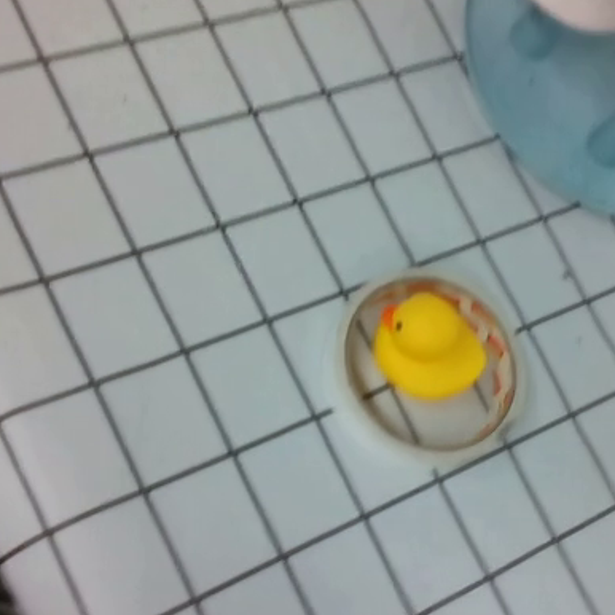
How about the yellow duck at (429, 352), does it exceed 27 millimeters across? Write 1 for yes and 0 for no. 1
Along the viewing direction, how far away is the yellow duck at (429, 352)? Roughly 40.9 centimeters.
